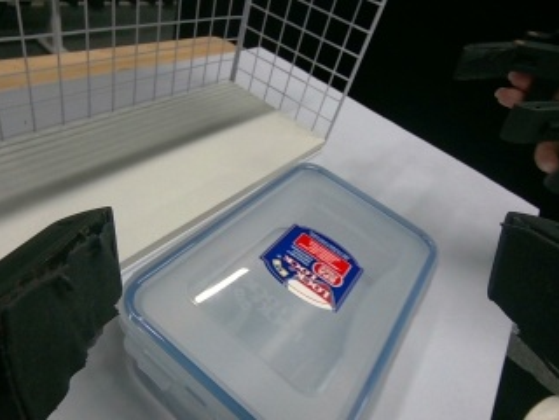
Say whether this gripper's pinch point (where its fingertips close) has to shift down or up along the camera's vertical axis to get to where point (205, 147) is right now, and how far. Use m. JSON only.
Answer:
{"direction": "up", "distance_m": 0.068}

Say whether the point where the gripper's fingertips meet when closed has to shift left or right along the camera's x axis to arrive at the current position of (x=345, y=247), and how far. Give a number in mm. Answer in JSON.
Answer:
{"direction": "right", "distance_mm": 35}

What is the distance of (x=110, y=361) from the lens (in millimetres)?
215

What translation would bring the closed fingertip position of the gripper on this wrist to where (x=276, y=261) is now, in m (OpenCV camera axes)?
(-0.008, 0.021, 0.100)

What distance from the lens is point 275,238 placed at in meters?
0.23

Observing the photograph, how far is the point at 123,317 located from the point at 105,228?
0.347 ft

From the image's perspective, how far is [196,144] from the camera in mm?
370

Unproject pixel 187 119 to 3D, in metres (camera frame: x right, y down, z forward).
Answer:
(-0.097, -0.095, 0.398)

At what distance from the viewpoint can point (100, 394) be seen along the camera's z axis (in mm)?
201

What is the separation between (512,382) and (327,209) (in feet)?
0.64

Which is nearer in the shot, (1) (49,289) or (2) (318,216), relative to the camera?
(1) (49,289)

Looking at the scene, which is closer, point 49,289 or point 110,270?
point 49,289

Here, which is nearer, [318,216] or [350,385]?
[350,385]

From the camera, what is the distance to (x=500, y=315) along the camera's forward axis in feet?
1.12

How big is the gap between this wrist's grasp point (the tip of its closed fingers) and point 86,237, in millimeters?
60

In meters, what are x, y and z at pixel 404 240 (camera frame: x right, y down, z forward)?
(0.087, 0.021, 0.266)

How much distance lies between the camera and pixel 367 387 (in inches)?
6.99

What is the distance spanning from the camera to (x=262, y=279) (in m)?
0.20

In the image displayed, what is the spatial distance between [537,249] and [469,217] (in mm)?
407

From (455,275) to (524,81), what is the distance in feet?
0.58

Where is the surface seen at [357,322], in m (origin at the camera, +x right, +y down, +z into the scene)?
(0.041, 0.060, 0.202)

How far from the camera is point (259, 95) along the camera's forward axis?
0.51 meters

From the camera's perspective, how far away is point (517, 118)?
0.23 meters

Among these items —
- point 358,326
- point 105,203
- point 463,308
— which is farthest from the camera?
point 463,308

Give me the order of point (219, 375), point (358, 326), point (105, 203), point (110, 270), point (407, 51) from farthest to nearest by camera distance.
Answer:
point (407, 51)
point (105, 203)
point (358, 326)
point (219, 375)
point (110, 270)

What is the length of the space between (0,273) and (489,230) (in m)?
0.48

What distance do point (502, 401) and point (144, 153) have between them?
344mm
